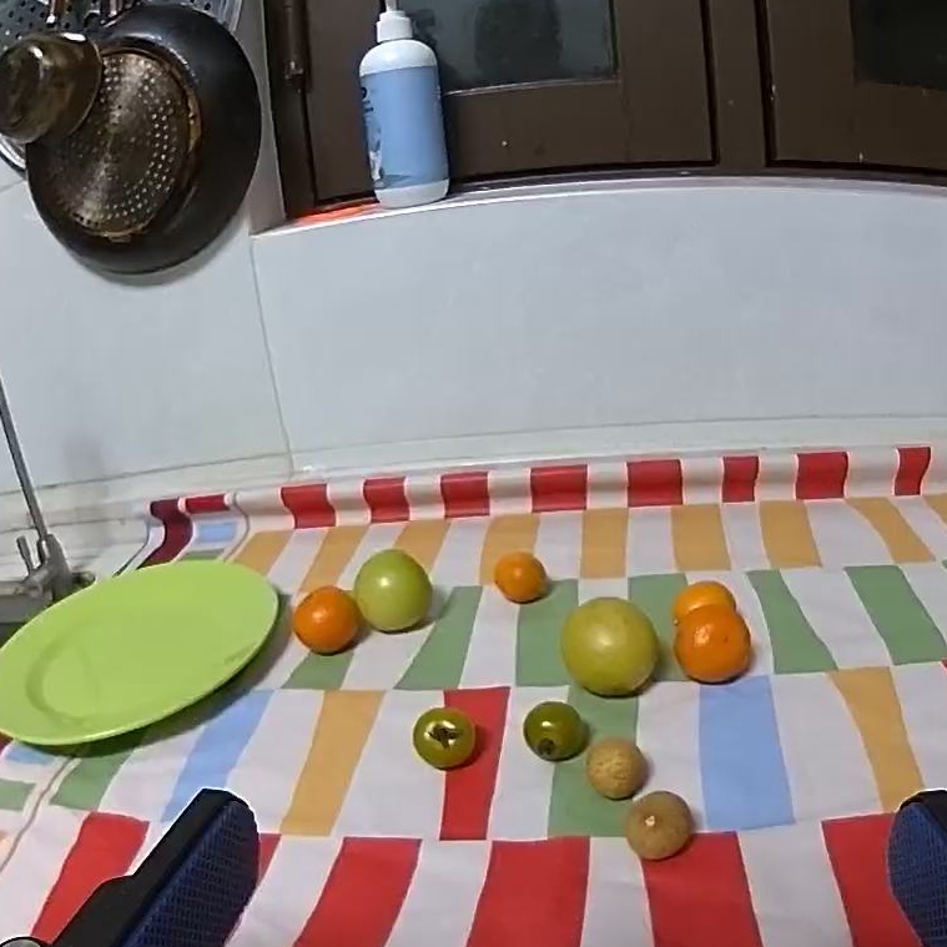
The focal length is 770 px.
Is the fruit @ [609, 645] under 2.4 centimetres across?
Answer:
no
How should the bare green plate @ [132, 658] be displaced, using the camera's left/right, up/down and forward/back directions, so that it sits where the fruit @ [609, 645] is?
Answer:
right: 31.3 centimetres; up: 2.2 centimetres; back: 6.9 centimetres
